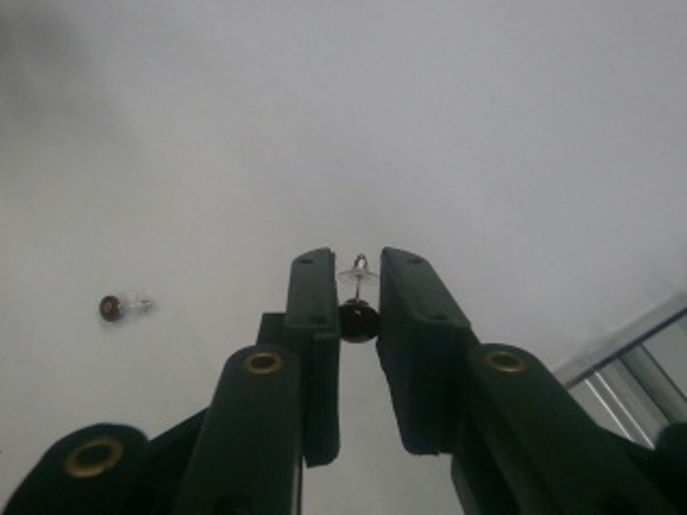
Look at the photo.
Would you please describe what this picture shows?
A dark gripper with two jaws holds a small dark-red stud earring above a plain pale surface, with a similar earring lying to the left.
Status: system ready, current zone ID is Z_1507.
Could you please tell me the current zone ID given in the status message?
The current zone ID is Z_1507.
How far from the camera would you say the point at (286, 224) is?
227 mm
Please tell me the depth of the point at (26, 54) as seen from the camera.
255 mm
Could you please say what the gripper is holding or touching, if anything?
A small dark-red stud earring
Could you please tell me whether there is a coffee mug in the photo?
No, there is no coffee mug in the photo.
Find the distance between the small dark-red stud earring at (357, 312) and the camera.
101 mm
